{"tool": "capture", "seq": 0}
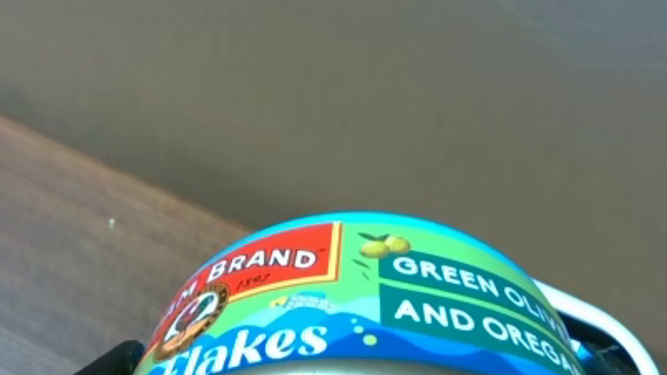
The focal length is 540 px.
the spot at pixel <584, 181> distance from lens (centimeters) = 20.7
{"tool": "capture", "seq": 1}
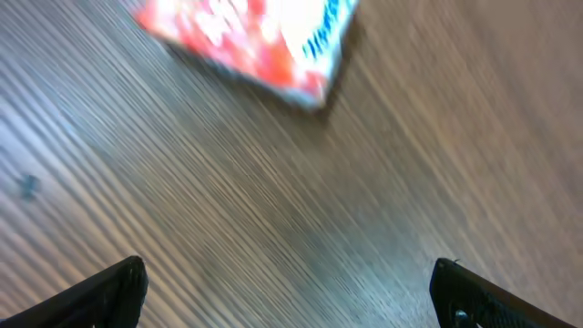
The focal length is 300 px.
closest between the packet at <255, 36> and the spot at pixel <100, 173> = packet at <255, 36>
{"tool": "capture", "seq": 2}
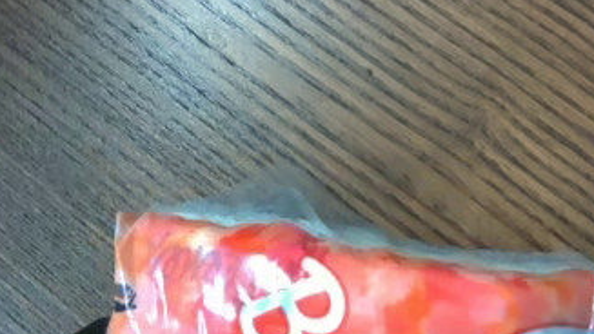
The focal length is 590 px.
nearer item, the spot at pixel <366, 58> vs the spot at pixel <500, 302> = spot at pixel <500, 302>
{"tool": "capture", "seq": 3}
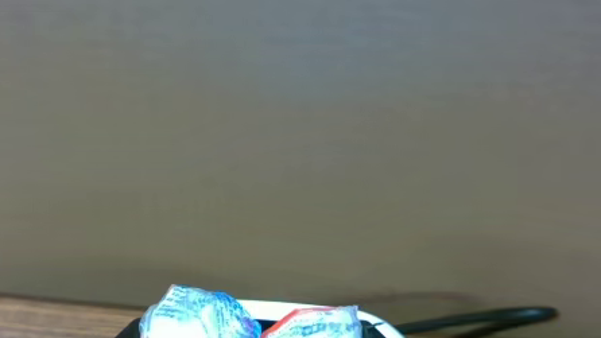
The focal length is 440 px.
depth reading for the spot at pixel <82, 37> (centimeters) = 17.4
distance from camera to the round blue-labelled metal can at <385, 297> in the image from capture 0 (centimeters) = 6.8
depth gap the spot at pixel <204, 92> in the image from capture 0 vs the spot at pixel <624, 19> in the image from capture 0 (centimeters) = 9.1
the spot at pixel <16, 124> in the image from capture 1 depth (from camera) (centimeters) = 12.9
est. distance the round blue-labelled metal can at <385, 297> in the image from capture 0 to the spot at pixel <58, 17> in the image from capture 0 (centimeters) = 27.2
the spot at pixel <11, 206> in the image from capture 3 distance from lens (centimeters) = 22.8
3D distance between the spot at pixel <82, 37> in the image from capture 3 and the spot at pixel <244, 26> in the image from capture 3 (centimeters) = 6.8
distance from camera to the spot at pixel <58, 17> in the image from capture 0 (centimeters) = 27.5
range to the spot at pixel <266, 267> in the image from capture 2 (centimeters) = 7.3
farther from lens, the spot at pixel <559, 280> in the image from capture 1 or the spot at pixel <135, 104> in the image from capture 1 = spot at pixel <559, 280> in the image from capture 1
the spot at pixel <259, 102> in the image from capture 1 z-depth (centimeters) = 13.6
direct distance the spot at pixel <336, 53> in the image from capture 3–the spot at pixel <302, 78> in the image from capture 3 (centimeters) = 1.7
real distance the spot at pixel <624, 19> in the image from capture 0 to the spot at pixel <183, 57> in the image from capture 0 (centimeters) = 18.8
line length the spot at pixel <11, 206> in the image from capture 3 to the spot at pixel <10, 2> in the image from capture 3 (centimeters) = 11.7
